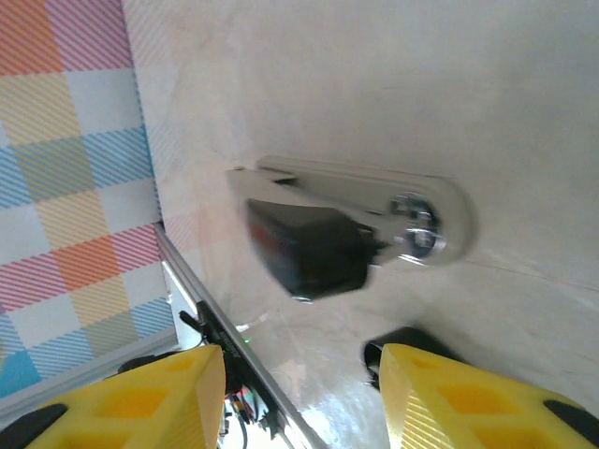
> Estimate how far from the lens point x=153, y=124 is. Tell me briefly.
Roughly 46.6 cm from the viewpoint.
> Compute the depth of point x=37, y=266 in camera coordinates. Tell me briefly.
58.0 cm.
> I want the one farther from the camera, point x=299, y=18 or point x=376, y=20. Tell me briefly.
Farther: point x=299, y=18
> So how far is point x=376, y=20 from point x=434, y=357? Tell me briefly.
It's about 12.9 cm.
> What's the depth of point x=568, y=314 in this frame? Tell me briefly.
Roughly 11.8 cm from the viewpoint.
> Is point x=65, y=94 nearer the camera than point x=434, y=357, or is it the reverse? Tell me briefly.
Point x=434, y=357 is the nearer one.
